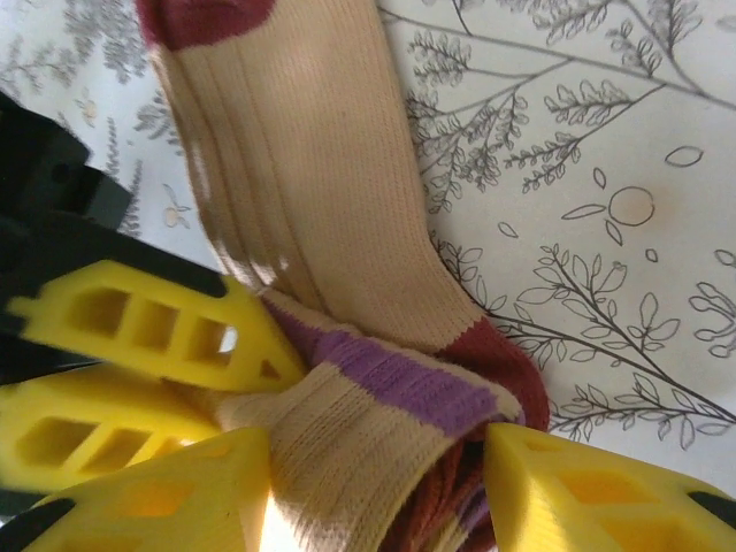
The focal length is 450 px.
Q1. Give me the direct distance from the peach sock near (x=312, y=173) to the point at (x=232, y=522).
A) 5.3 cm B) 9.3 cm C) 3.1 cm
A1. B)

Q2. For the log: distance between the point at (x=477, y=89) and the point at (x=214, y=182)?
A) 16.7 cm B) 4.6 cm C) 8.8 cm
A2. C)

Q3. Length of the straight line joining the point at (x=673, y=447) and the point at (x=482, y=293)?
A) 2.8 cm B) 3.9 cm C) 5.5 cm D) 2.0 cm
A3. C)

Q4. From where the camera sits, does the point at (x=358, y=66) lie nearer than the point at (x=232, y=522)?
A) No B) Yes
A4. A)

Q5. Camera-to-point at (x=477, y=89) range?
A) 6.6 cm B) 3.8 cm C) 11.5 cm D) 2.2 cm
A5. C)

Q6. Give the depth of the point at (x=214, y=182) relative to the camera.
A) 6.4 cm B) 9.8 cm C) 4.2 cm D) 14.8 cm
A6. D)

